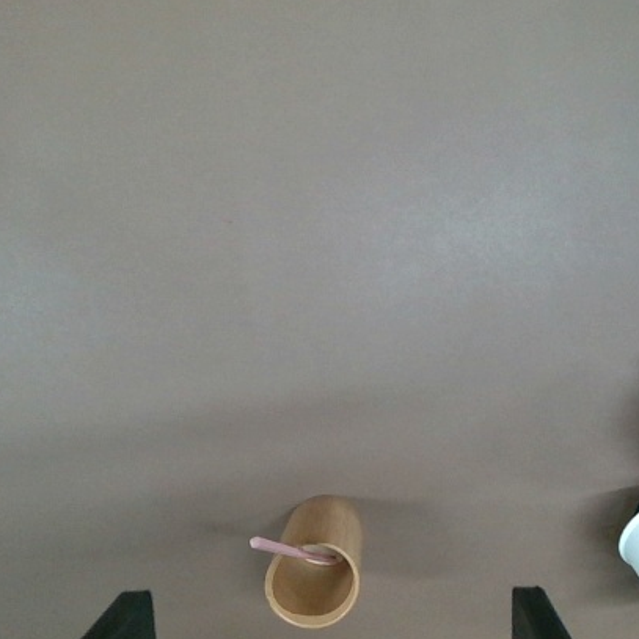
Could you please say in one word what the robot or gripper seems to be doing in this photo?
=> Reaching
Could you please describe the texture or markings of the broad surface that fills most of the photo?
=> It is a mostly plain, smooth grey surface with a soft sheen and faint shadows.
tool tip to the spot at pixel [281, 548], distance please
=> Approximately 36.4cm.
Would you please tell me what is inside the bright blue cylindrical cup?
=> The cylindrical cup is actually a light tan, wood-like colour rather than blue, and it holds a utensil with a pink handle.
